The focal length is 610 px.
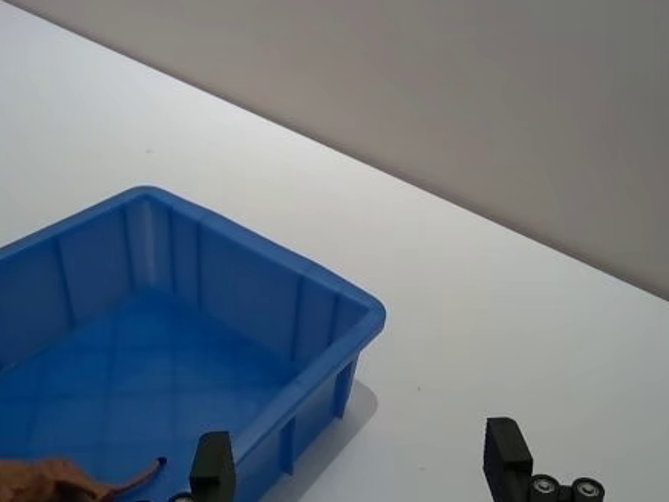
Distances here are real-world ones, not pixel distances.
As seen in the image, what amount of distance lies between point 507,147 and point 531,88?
0.054 metres

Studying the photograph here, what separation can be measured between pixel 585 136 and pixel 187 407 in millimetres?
359

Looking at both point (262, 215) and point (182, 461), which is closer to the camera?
point (182, 461)

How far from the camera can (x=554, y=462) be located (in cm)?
32.8

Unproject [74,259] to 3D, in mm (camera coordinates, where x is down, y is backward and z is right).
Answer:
(5, -338, -146)

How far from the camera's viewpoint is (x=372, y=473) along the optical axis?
0.307 meters

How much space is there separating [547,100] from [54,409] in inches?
16.14

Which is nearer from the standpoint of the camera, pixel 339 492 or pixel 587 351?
pixel 339 492

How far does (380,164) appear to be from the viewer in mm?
603

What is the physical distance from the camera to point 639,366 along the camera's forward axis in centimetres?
40.4

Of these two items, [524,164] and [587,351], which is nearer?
[587,351]

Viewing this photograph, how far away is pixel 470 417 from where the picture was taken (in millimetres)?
348

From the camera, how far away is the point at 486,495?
305mm

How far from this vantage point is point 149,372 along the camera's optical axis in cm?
33.9

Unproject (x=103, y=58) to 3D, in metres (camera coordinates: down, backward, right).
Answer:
(-0.225, -0.723, -0.272)

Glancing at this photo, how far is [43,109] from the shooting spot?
0.595 meters

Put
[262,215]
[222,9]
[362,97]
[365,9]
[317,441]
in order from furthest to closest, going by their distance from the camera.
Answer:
1. [222,9]
2. [362,97]
3. [365,9]
4. [262,215]
5. [317,441]

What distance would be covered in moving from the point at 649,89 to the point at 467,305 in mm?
201

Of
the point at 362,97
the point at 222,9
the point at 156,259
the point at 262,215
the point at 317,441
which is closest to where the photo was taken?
the point at 317,441

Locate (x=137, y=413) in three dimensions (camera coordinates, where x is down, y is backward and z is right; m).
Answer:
(0.087, -0.315, -0.105)

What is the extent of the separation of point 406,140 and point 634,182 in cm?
20.4

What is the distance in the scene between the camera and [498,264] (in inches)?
19.15

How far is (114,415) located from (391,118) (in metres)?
0.376
